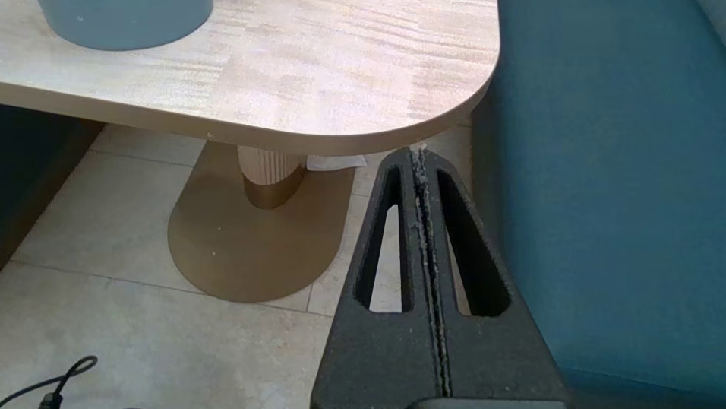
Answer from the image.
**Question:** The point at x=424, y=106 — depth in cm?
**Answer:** Approximately 33.8 centimeters

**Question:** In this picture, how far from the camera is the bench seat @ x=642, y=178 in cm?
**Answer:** Approximately 76.2 centimeters

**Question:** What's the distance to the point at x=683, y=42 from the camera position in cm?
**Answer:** Approximately 101.8 centimeters

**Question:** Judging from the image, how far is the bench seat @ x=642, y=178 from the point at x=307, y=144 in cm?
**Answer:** Approximately 65.0 centimeters

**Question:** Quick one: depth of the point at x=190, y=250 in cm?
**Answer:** Approximately 107.4 centimeters

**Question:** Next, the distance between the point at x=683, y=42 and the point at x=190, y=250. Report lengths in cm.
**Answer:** Approximately 115.1 centimeters

